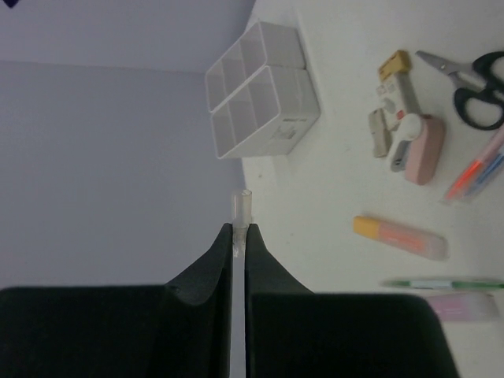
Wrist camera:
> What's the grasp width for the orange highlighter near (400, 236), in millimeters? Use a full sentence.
The orange highlighter near (400, 236) is approximately 25 mm in width.
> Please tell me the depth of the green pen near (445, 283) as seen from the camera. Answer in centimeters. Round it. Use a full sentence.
The green pen near (445, 283) has a depth from the camera of 29 cm.
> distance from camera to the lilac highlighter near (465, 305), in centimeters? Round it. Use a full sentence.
The z-distance from the camera to the lilac highlighter near (465, 305) is 27 cm.
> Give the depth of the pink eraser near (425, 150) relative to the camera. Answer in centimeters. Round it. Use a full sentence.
The distance between the lens and the pink eraser near (425, 150) is 28 cm.
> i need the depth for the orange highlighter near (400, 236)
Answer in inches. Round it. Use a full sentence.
Measured from the camera, the orange highlighter near (400, 236) is 13 in away.
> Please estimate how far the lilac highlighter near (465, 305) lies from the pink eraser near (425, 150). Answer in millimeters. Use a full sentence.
The distance from the lilac highlighter near (465, 305) to the pink eraser near (425, 150) is 142 mm.
